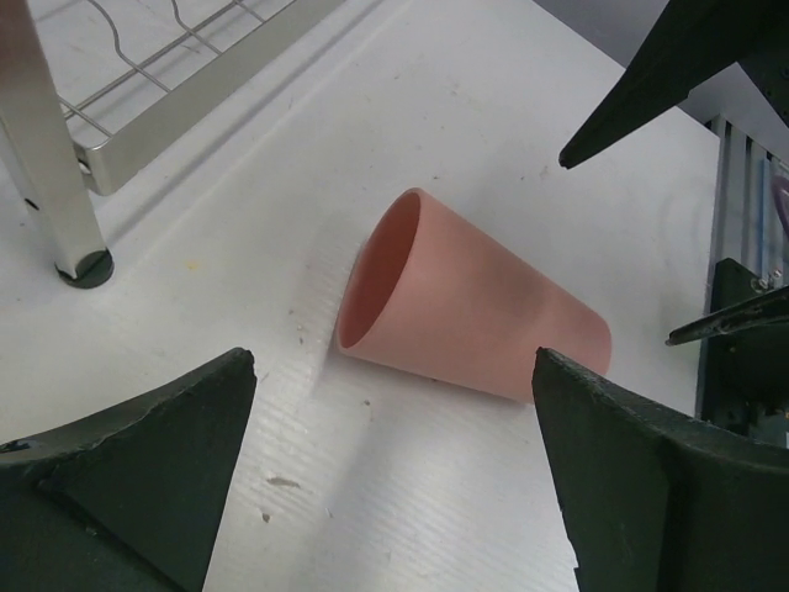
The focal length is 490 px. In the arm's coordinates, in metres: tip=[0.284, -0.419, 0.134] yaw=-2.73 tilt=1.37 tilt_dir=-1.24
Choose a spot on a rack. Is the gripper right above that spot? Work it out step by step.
Rack: pixel (47, 126)
Spot straight below the gripper: (319, 430)
Error right in the image ≈ -0.115 m
Error up in the image ≈ 0.064 m
Image right, in the arm's axes = (cos(yaw), sin(yaw)) = (cos(-2.73), sin(-2.73)) = (-0.916, -0.400)
Image up, in the arm's axes = (-sin(yaw), cos(yaw)) = (0.400, -0.916)
Move = error right × image right + error up × image up = -0.115 × (-0.916, -0.400) + 0.064 × (0.400, -0.916) = (0.131, -0.013) m
New position = tip + move = (0.284, -0.419) + (0.131, -0.013) = (0.415, -0.432) m
Distance to move = √(0.131² + (-0.013)²) = 0.132 m
Lined up (within 0.02 m)? 0.132 ≥ 0.02, so no
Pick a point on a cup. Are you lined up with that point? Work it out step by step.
Cup: pixel (441, 305)
Spot straight below the gripper: (319, 430)
Error right in the image ≈ 0.033 m
Error up in the image ≈ 0.041 m
Image right, in the arm's axes = (cos(yaw), sin(yaw)) = (cos(-2.73), sin(-2.73)) = (-0.916, -0.400)
Image up, in the arm's axes = (-sin(yaw), cos(yaw)) = (0.400, -0.916)
Move = error right × image right + error up × image up = 0.033 × (-0.916, -0.400) + 0.041 × (0.400, -0.916) = (-0.014, -0.051) m
New position = tip + move = (0.284, -0.419) + (-0.014, -0.051) = (0.270, -0.470) m
Distance to move = √((-0.014)² + (-0.051)²) = 0.053 m
Lined up (within 0.02 m)? 0.053 ≥ 0.02, so no
